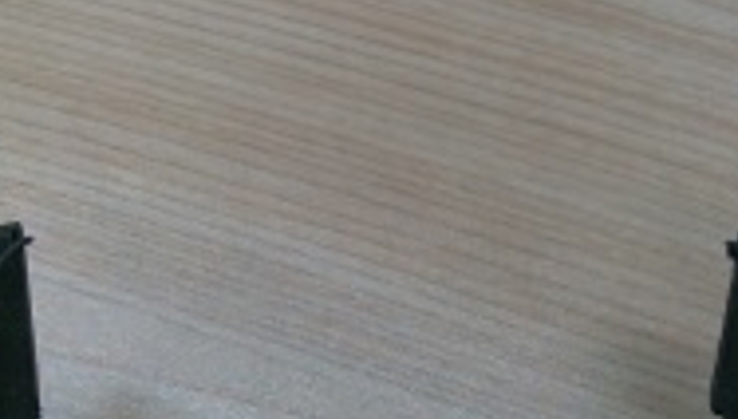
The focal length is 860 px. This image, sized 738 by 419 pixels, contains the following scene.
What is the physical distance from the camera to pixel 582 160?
0.130 m

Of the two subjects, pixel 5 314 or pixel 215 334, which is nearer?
pixel 5 314

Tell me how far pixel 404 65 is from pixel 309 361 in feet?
0.167

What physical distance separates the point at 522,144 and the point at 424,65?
21mm

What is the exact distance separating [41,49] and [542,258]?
0.287ft

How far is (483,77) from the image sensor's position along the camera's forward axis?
13.7 centimetres

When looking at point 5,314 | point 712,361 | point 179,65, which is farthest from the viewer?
point 179,65

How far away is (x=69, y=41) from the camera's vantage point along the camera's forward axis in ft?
0.460

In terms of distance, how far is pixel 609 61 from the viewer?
0.139 m

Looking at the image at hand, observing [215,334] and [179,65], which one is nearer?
[215,334]

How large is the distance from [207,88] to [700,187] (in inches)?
2.98

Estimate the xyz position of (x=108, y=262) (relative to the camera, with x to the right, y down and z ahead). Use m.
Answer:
(-0.038, 0.008, 0.121)

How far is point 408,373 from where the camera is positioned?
0.376 feet

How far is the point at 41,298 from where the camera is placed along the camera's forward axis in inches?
4.67

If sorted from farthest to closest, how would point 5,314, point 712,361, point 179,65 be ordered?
point 179,65
point 712,361
point 5,314

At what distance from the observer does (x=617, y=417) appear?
0.112 metres

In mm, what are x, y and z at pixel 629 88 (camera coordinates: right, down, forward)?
(40, -19, 136)

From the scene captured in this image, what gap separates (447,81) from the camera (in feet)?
0.449

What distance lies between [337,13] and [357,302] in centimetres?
5.1

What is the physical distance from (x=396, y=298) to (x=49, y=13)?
78mm

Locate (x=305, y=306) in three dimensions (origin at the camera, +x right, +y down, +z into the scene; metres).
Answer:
(-0.009, 0.013, 0.119)

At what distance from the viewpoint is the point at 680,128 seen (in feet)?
0.436
